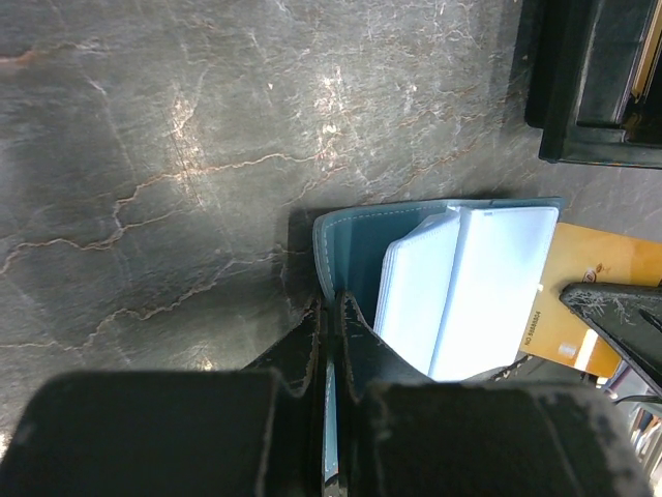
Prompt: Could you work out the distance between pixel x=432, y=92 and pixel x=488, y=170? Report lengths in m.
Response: Just about 0.058 meters.

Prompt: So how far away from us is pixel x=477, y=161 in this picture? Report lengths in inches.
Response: Pixel x=477, y=161 sits about 7.3 inches away.

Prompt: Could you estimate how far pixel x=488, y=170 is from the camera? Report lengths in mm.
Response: Maybe 192 millimeters.

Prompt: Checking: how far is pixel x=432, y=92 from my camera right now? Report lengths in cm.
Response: Depth: 15.3 centimeters.

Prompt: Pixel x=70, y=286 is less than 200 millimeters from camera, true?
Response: yep

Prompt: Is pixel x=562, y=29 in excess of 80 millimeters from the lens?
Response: yep

